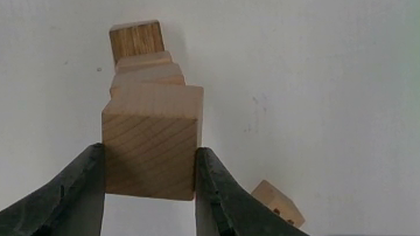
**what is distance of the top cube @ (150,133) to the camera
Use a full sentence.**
Relative to the camera, the top cube @ (150,133) sits at a depth of 14.2 cm.

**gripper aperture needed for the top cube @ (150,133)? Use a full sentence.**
Edge to edge, the top cube @ (150,133) spans 3.0 cm.

